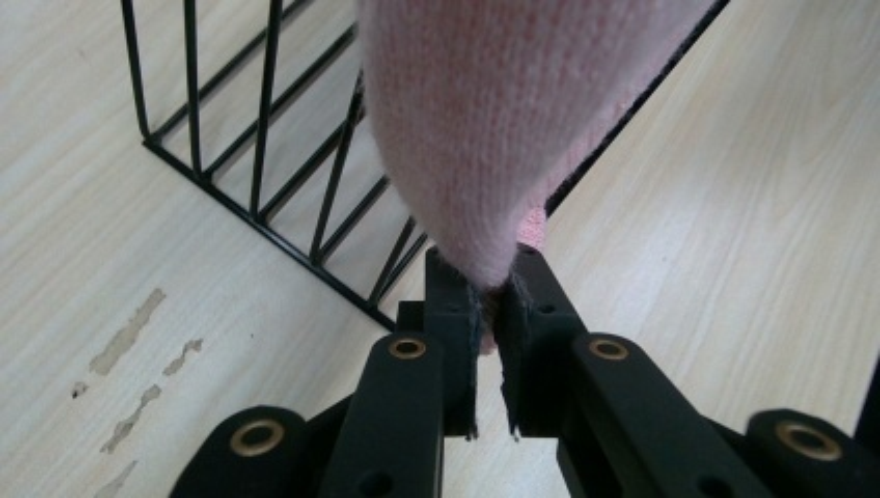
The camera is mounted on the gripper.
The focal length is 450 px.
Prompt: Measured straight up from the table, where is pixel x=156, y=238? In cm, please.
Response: Pixel x=156, y=238 is 0.0 centimetres above the table.

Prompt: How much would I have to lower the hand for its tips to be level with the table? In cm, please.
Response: The fingertips are 8.9 centimetres off the table.

